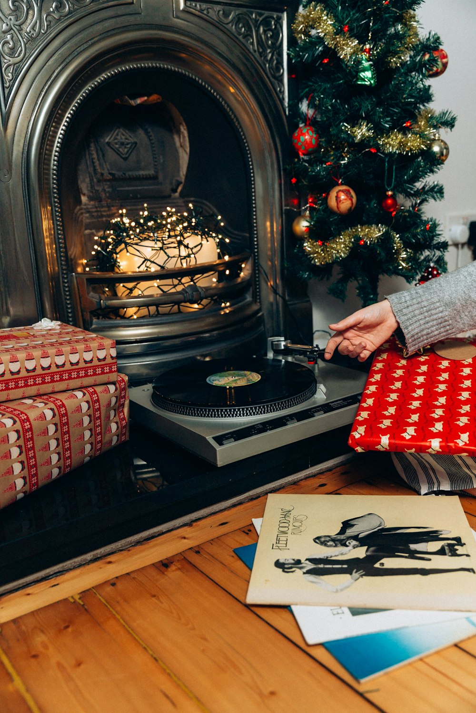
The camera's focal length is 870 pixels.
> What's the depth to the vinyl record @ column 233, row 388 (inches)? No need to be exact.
The camera is 65 in from the vinyl record @ column 233, row 388.
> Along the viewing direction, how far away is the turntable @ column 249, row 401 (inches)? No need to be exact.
About 63 in from the camera.
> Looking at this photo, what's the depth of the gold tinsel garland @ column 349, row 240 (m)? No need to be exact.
I'd say 2.06 m.
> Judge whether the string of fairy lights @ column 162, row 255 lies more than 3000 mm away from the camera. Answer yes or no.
no
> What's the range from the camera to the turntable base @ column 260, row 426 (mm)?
Somewhere near 1570 mm.
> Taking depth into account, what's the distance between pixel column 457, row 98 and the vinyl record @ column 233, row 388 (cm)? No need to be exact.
Approximately 159 cm.
